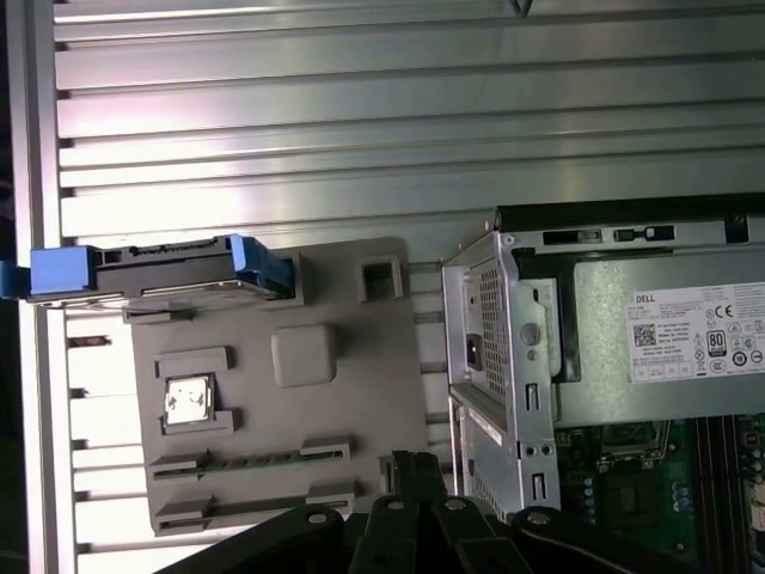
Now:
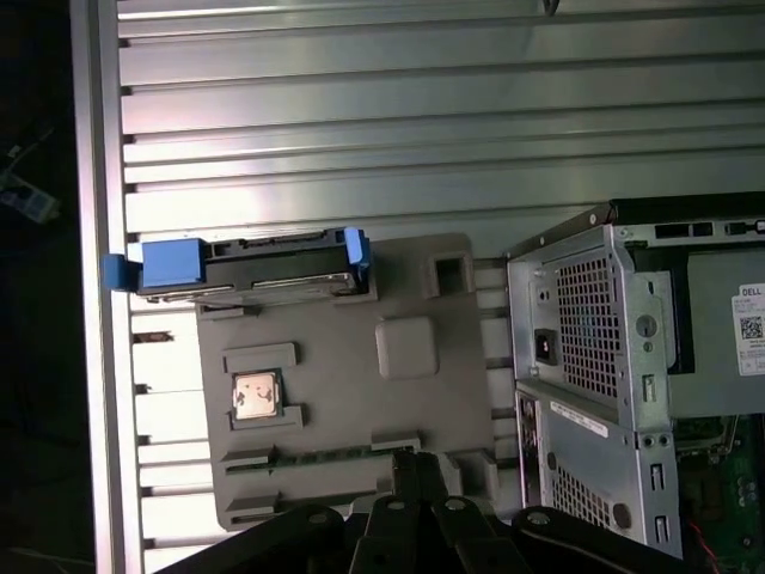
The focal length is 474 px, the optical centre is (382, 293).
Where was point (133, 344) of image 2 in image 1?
[69, 349]
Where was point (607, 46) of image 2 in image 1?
[546, 49]
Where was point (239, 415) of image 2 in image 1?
[170, 420]
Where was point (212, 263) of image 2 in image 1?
[102, 270]
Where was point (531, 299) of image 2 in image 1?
[464, 304]
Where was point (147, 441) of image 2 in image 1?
[84, 446]
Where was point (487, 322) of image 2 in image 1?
[424, 326]
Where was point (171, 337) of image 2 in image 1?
[108, 341]
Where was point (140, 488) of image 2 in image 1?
[74, 493]
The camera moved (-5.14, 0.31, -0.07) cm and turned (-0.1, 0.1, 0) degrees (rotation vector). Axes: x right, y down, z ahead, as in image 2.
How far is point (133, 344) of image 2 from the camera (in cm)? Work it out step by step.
Same point in image 1: (69, 349)
Lens distortion: small
Corrected for the turn = (69, 349) rotated by (0.1, -0.1, 0) degrees = (68, 348)
Parallax in x = 68 - 133 = -65 px
Pixels from centre = 68 - 382 = -314 px
Depth = (focal length * move right - pixels from centre * move ahead) / parallax = (474 * (-5.14) - (-314) * (-0.07)) / (-65) = (-2436.36 - 21.98) / (-65) = -2458.34 / (-65) = 37.8 cm
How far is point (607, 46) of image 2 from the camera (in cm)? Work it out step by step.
Same point in image 1: (546, 49)
Lens distortion: small
Corrected for the turn = (546, 49) rotated by (0.1, -0.1, 0) degrees = (545, 48)
Parallax in x = 545 - 607 = -62 px
Pixels from centre = 545 - 382 = 163 px
Depth = (focal length * move right - pixels from centre * move ahead) / parallax = (474 * (-5.14) - 163 * (-0.07)) / (-62) = (-2436.36 - (-11.41)) / (-62) = -2424.95 / (-62) = 39.1 cm
